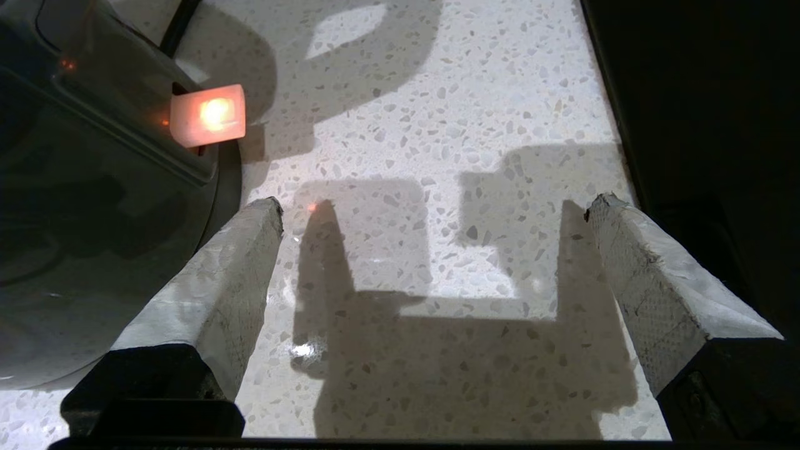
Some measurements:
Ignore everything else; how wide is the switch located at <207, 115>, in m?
Maybe 0.023 meters.
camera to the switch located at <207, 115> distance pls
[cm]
I'd say 12.3 centimeters.
